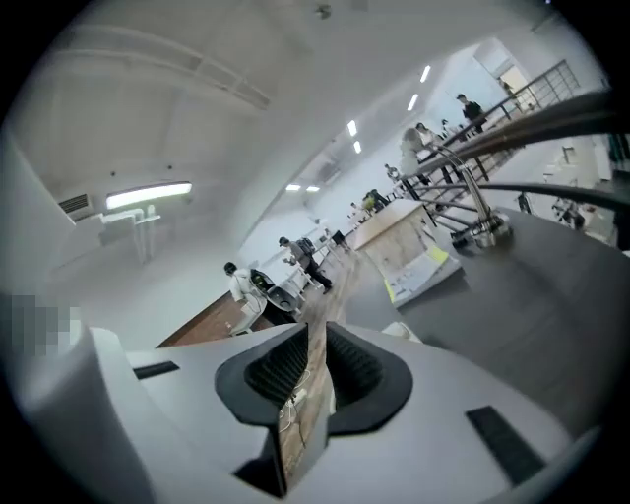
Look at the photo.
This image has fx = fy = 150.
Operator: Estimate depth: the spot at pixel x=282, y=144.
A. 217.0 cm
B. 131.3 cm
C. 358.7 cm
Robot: A.
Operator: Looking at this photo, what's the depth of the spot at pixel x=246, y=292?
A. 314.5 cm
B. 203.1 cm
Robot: B.
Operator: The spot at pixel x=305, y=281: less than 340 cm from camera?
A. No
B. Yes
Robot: A.
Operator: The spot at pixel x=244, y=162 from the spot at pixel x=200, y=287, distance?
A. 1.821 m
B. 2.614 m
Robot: B.
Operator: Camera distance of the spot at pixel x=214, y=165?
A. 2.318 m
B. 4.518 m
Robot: A.
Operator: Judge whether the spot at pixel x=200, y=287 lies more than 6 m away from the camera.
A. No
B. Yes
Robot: A.
